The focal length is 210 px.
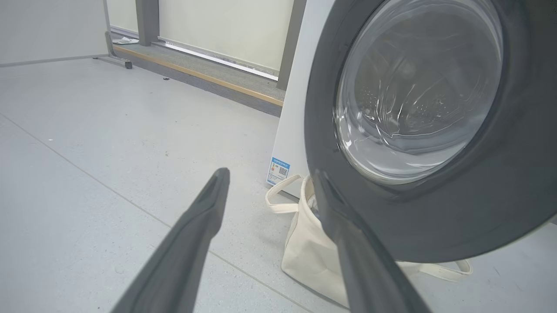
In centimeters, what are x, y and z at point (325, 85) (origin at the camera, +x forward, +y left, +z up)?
(52.6, -11.8, 15.8)

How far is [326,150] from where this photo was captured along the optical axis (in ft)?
1.890

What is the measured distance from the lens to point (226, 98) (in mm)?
1503

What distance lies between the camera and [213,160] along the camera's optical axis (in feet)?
2.919

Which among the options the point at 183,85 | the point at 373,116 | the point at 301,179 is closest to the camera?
the point at 373,116

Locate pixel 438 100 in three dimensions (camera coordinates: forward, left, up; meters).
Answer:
(0.485, -0.373, 0.114)

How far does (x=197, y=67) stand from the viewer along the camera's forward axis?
62.79 inches

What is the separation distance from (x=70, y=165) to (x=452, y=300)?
1.251m

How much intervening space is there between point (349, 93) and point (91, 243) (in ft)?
2.432

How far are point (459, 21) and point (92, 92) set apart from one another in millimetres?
1603

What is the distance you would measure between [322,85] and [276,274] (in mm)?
490

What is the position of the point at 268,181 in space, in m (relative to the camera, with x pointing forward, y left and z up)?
(0.794, 0.031, -0.117)

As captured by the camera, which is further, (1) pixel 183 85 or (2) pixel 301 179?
(1) pixel 183 85

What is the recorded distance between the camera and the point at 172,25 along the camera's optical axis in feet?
5.755

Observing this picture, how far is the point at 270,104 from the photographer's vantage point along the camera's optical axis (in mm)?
1394

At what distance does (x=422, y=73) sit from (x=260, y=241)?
0.594 m

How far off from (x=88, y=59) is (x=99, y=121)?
3.703 ft

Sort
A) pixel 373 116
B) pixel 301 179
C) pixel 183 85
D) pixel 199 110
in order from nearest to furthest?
1. pixel 373 116
2. pixel 301 179
3. pixel 199 110
4. pixel 183 85

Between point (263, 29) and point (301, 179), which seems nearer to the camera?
point (301, 179)

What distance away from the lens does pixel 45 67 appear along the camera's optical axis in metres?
1.370

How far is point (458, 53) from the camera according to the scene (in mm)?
428

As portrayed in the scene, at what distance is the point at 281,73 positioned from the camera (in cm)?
149.7

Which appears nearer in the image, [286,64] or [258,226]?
[258,226]
